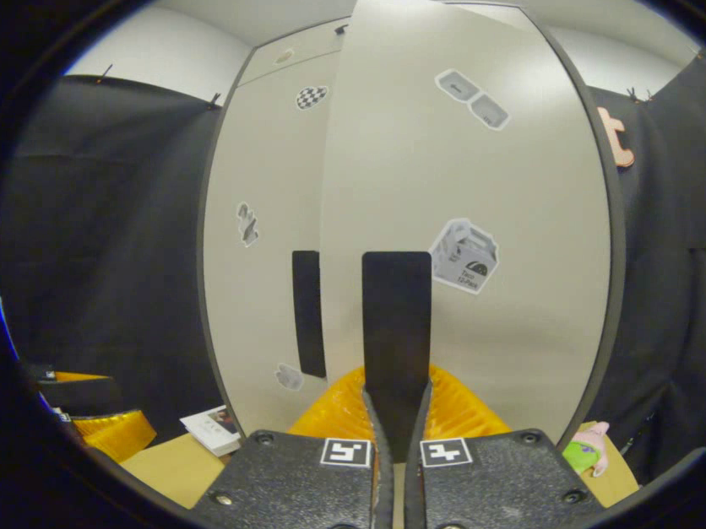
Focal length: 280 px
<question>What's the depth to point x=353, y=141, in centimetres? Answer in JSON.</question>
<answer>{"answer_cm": 15.1}</answer>
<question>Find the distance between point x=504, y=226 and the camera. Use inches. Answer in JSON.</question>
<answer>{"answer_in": 5.8}</answer>
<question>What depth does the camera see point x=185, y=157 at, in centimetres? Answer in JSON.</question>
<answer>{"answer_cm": 87.6}</answer>
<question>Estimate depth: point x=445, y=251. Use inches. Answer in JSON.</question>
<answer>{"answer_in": 5.9}</answer>
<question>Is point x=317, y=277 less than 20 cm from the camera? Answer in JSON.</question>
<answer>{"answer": false}</answer>
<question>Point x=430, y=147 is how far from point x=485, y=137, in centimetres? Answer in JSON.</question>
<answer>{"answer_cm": 4.0}</answer>
